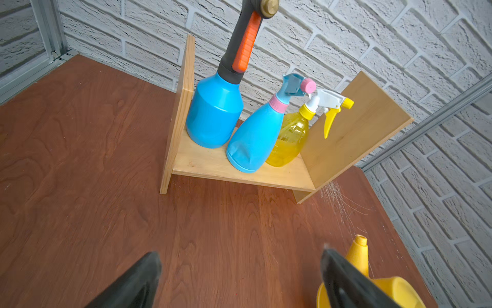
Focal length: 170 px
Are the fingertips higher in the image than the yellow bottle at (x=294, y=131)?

No

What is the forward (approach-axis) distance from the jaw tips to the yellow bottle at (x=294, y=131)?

About 11.0 inches

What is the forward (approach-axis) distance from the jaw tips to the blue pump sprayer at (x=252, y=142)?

About 9.0 inches

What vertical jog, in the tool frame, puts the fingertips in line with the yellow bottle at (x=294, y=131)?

Down: 1.0 inches

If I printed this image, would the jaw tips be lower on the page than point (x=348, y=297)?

No

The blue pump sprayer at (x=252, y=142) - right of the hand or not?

Yes

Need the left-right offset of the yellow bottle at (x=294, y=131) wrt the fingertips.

Right: 4.3 inches

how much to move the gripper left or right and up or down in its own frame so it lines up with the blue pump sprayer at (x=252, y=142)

Right: 0.7 inches / down: 1.2 inches

